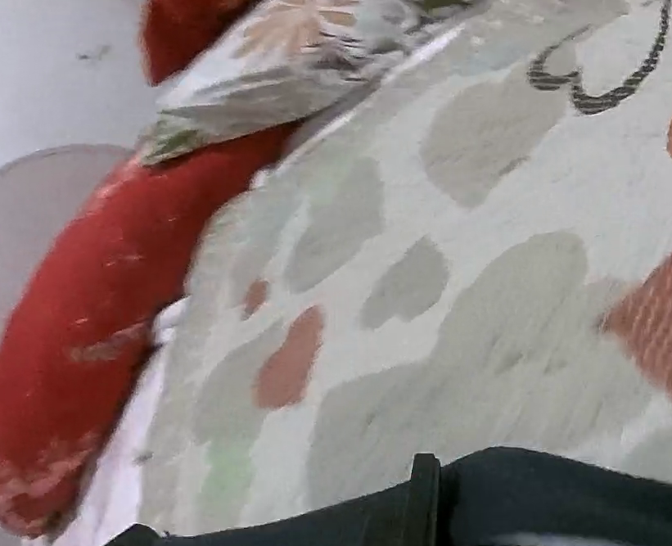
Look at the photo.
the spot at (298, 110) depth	64.2 centimeters
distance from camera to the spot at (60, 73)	174.3 centimeters
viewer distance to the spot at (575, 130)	25.3 centimeters
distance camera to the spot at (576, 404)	17.1 centimeters
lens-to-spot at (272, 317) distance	43.5 centimeters
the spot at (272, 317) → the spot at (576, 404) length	30.2 centimeters
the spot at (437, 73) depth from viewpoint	43.5 centimeters
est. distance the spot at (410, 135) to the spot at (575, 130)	15.7 centimeters
